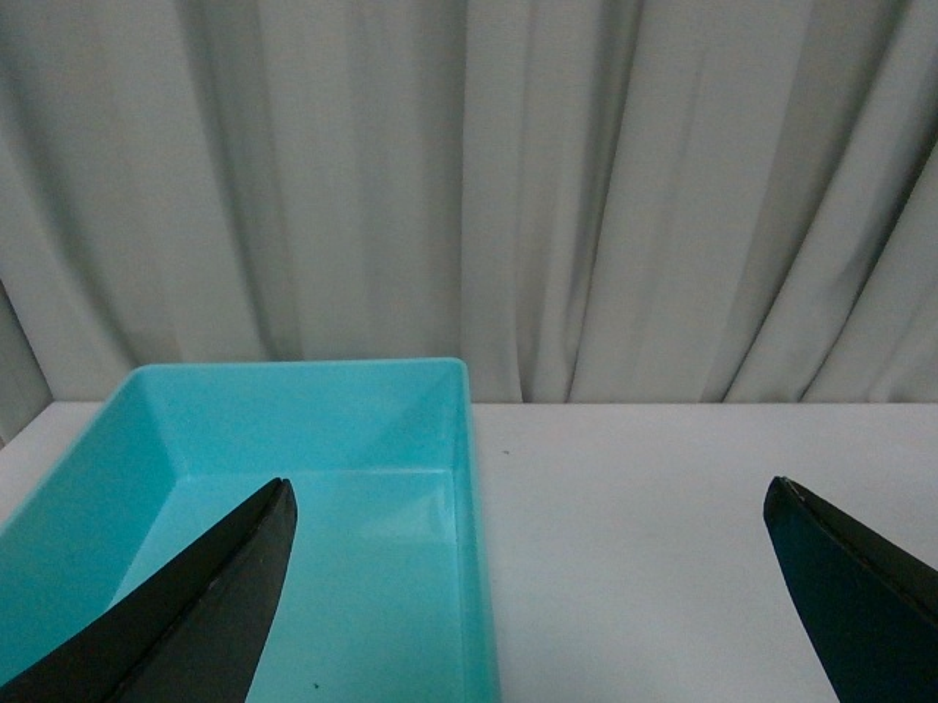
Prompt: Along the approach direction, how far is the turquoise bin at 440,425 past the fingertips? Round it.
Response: 30 cm.

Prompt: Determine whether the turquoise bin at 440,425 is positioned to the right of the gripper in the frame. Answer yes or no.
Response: No.

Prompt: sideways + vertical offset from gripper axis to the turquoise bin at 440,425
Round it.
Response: 3 cm to the left, 21 cm down.

